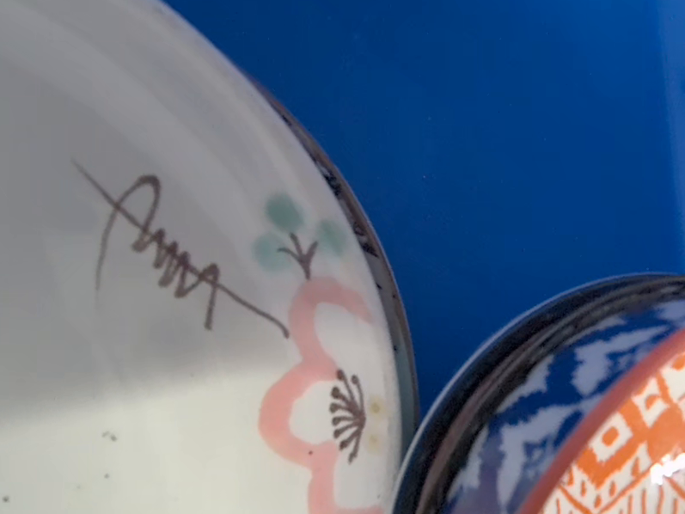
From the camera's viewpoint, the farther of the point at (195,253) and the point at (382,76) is the point at (382,76).
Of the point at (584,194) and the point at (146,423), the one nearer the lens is the point at (146,423).
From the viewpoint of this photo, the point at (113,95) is 127 millimeters away.
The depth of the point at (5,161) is 132 millimeters.
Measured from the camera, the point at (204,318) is 138 millimeters away.
